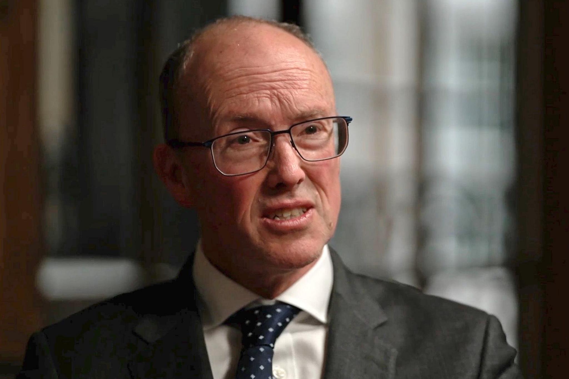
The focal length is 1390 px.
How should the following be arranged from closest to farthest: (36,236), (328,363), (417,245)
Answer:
(328,363)
(36,236)
(417,245)

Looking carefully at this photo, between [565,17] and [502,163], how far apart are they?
6.95 feet

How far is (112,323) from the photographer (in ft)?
11.1

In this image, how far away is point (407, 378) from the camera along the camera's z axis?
3107 millimetres

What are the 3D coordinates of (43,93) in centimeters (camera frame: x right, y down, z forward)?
(-92, -37, 528)

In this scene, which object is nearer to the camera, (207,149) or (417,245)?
(207,149)

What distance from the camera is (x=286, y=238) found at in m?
3.06

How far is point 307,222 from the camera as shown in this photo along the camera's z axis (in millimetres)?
3074

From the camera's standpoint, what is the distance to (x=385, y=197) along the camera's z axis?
251 inches

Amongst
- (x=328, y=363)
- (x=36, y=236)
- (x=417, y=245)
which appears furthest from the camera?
(x=417, y=245)

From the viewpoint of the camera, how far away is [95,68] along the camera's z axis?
5.50 m

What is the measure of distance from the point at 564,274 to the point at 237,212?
145 cm

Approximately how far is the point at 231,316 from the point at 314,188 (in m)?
0.40

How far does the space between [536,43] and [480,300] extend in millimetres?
1202

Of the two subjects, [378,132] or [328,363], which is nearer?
[328,363]

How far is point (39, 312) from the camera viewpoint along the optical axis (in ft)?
17.2

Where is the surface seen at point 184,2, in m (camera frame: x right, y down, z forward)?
(-0.41, -0.76, 5.66)

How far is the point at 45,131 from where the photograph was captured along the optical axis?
5301mm

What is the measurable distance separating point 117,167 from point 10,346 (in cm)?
86

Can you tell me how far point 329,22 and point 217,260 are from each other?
9.56ft

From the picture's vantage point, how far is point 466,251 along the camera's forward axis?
649 centimetres

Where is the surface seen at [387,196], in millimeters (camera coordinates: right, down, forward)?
(476, 30, 6383)

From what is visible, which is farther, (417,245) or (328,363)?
(417,245)
